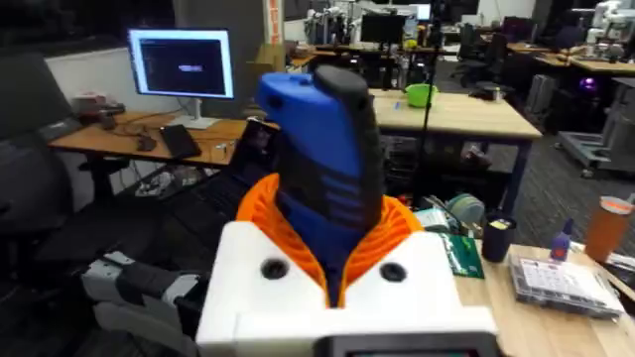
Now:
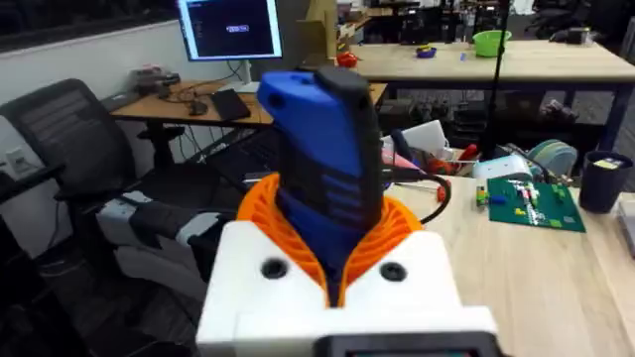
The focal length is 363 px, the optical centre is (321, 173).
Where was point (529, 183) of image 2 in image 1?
[445, 236]
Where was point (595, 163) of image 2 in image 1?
[491, 223]
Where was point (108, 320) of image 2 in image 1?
out of view
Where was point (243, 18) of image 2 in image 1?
[196, 59]
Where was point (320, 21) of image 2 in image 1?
[270, 64]
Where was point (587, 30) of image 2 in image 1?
[498, 89]
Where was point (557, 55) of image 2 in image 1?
[474, 110]
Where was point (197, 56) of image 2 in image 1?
[147, 89]
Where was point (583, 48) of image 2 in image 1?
[495, 104]
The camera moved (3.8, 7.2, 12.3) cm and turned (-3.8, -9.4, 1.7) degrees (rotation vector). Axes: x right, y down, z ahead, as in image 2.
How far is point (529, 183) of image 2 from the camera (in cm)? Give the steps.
Same point in image 1: (445, 236)
Lens distortion: small
Without the rotation = (445, 236) rotated by (3.8, 9.4, -1.7) degrees = (516, 210)
Parallax in y = 210 - 183 = 27 px
Pixels from centre = 210 - 173 = 37 px
Depth = (focal length * move down - pixels from centre * move ahead) / parallax = (363 * 7.2 - 37 * 12.3) / 27 = (2613.6 - 455.1) / 27 = 2158.5 / 27 = 79.9 cm
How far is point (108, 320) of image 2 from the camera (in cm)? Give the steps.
Same point in image 1: out of view, so can't triangulate
Estimated depth ≈ 170.4 cm
